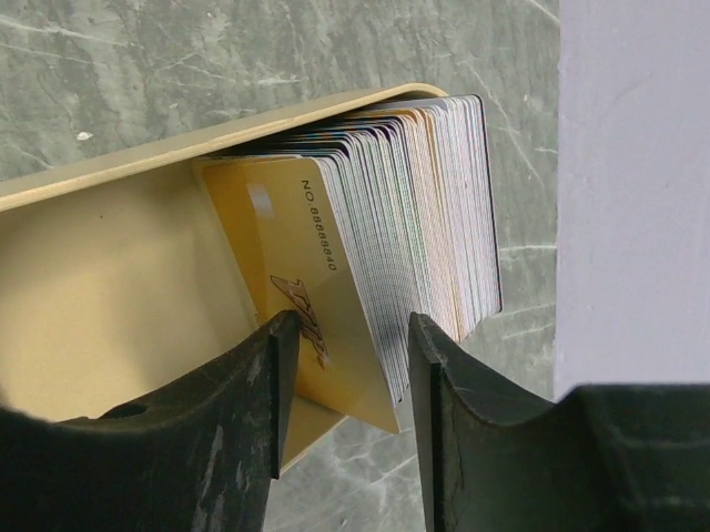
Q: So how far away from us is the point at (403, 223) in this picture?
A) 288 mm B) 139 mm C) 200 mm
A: B
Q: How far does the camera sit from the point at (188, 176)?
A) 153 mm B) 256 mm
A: A
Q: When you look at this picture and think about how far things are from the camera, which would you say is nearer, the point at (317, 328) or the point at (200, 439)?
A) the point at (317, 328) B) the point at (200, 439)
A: B
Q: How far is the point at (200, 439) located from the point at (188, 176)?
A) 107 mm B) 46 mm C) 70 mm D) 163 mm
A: A
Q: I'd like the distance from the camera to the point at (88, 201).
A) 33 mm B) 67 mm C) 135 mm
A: C
